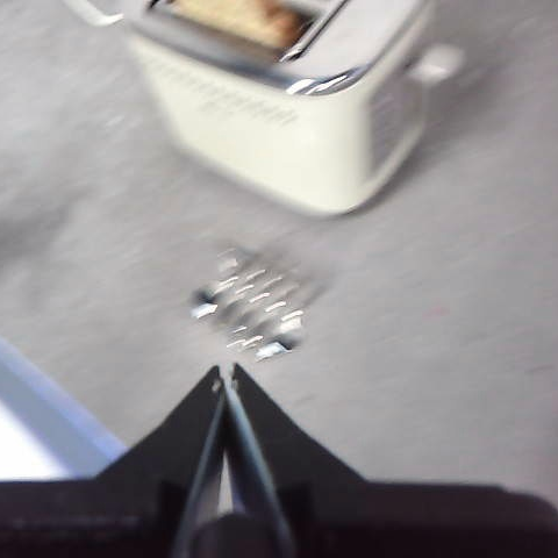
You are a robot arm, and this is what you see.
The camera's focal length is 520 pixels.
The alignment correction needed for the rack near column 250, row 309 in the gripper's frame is 0.022 m to the right and 0.137 m down.
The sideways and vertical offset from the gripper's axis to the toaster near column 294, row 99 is 0.048 m to the right and 0.055 m up.
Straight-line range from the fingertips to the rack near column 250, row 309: 0.374 m.
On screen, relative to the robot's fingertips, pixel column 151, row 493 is lower.
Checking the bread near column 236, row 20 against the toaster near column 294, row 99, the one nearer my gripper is the toaster.
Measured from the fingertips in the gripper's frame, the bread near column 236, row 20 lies 0.007 m to the right, 0.109 m up and 0.333 m forward.
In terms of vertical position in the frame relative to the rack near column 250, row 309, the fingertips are further down.
